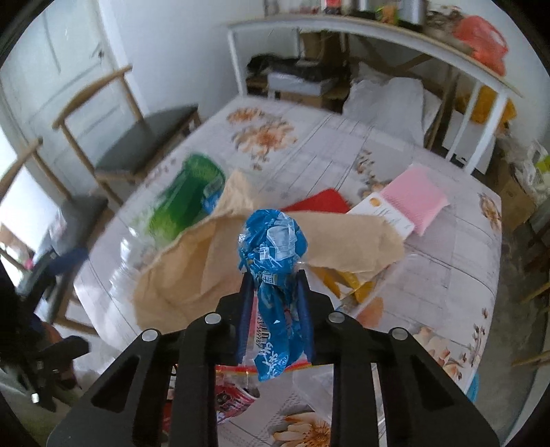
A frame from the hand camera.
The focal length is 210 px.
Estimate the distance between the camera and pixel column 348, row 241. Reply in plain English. It's about 18.9 centimeters away.
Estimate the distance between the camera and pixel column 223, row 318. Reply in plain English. It's about 7.6 centimeters away.
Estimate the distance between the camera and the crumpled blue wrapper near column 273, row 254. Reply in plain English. It's about 10.1 centimeters away.
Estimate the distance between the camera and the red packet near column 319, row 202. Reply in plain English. It's about 28.3 centimeters away.
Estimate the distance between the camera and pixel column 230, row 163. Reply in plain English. It's about 36.0 centimeters away.
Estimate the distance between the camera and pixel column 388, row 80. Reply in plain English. It's about 81.2 centimeters away.
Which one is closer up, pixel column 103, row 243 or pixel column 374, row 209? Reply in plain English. The nearer one is pixel column 374, row 209.
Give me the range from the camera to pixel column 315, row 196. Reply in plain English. Depth: 28.9 centimeters.
